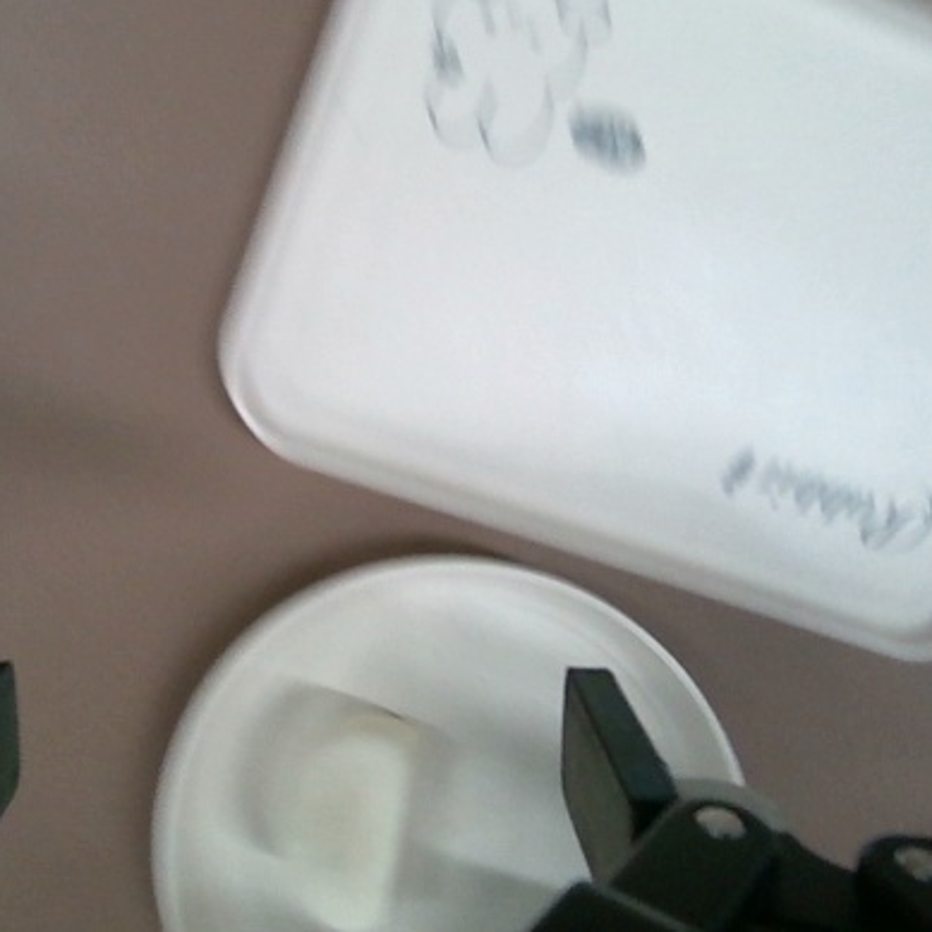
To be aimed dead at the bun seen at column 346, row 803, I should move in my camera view down.
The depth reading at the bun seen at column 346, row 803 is thirty-three centimetres.
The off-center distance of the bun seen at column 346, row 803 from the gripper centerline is one centimetre right.
